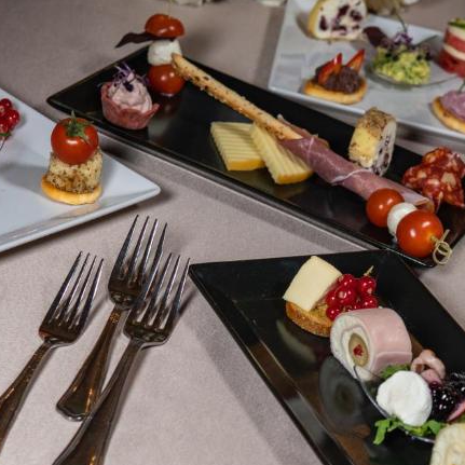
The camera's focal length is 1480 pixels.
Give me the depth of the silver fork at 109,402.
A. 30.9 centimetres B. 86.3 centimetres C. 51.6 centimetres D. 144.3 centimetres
B.
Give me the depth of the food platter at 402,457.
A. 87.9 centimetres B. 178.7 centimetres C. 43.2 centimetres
A.
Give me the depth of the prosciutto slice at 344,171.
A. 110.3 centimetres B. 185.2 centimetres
A.
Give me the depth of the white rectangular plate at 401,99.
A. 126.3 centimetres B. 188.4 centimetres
A.
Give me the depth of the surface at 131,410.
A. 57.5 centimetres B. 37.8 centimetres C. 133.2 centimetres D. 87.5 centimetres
D.
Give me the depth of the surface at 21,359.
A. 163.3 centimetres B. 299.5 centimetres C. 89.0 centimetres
C.
